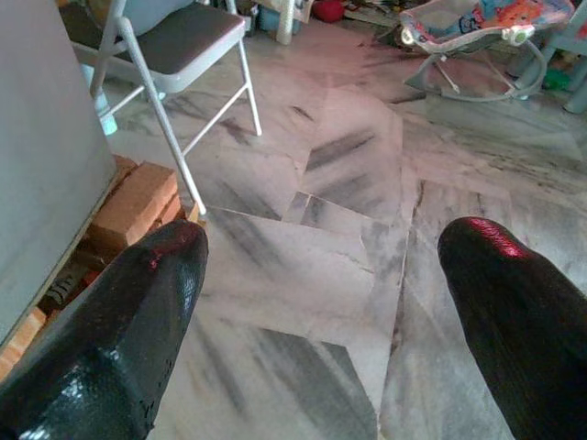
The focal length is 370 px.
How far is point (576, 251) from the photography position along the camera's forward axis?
3.710 feet

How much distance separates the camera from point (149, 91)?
0.78 m

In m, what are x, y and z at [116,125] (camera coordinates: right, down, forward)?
(-0.605, -0.310, 1.270)

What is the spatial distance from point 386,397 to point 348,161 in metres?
0.75

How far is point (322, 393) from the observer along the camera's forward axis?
30.85 inches

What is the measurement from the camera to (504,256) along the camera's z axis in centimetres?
7.7

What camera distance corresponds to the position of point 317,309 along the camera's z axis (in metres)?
0.91

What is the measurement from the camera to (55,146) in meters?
0.60

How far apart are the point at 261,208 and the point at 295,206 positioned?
0.10 m

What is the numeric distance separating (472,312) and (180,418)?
792mm

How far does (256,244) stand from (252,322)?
0.22 m

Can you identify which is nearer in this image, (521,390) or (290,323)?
(521,390)

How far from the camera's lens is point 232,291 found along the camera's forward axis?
0.91 meters

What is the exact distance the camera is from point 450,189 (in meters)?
1.24

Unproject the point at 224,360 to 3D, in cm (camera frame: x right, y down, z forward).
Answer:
(-15.1, 31.6, 80.7)

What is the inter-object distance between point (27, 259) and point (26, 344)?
233 mm

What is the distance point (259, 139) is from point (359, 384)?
0.84 m

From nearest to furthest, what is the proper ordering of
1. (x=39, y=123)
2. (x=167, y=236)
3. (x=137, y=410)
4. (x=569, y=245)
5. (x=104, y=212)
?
(x=137, y=410) < (x=167, y=236) < (x=39, y=123) < (x=104, y=212) < (x=569, y=245)

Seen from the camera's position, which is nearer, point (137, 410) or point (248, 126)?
point (137, 410)

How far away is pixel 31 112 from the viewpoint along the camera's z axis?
0.54m

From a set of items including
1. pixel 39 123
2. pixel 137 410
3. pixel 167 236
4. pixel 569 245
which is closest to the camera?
pixel 137 410

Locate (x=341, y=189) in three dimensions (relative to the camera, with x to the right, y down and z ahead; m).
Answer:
(0.152, -0.083, 1.182)

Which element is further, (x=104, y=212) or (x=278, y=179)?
(x=278, y=179)
